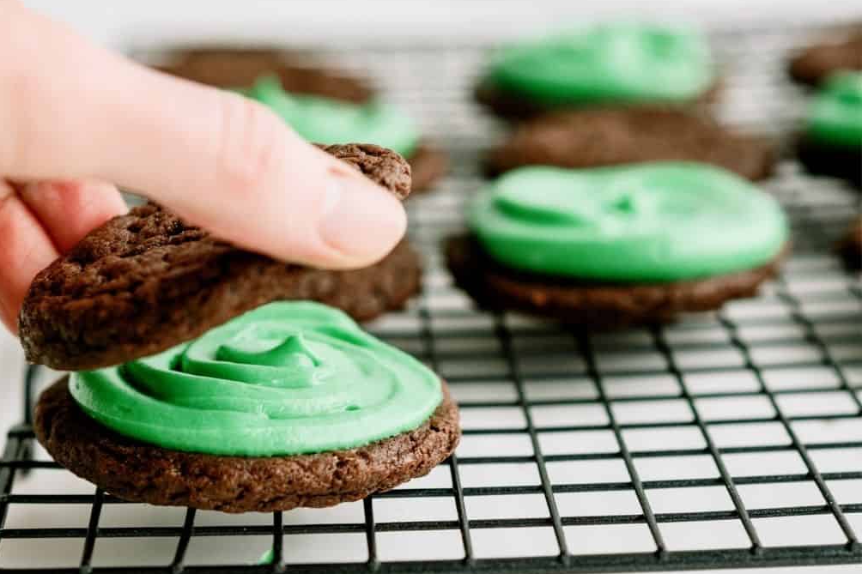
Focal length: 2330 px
Q: What is the true length of the green frosting swirl at x=266, y=388, not its size in pixels? Use a full sentence.
A: The longest visible dimension of the green frosting swirl at x=266, y=388 is 57 millimeters.
Q: I want to know how far the green frosting swirl at x=266, y=388 is from the camera. Use a full sentence.
A: The z-distance from the camera to the green frosting swirl at x=266, y=388 is 362 millimeters.
Q: Work out how far the chocolate cookie at x=237, y=472 is from the green frosting swirl at x=266, y=388. Use a full sentence.
A: Between the chocolate cookie at x=237, y=472 and the green frosting swirl at x=266, y=388, the distance is 17 millimeters.
Q: Sanity check: how long is the chocolate cookie at x=237, y=472 really? Use a full sentence.
A: Based on the photo, the length of the chocolate cookie at x=237, y=472 is estimated at 61 millimeters.
